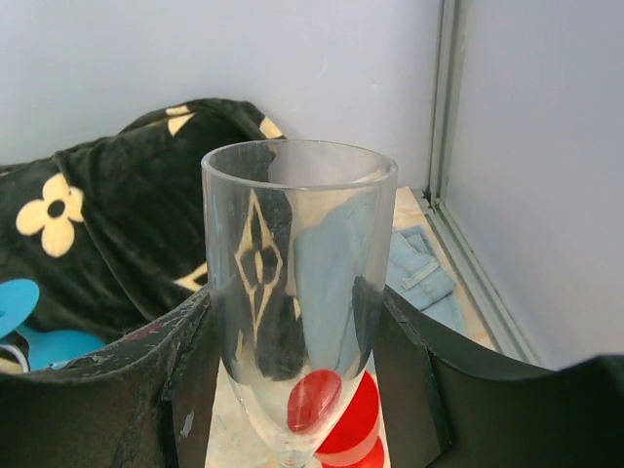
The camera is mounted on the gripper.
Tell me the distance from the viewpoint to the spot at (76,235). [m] 0.476
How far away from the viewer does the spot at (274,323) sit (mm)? 99
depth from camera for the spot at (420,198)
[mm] 744
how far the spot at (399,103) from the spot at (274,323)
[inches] 23.9
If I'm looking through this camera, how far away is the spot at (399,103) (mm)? 633
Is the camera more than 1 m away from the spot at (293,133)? Nope.
